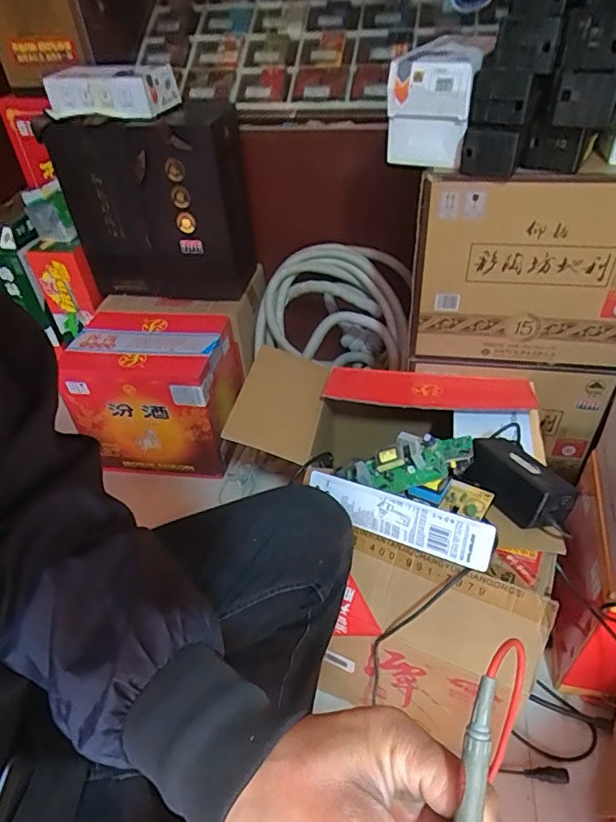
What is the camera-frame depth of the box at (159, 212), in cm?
119.0
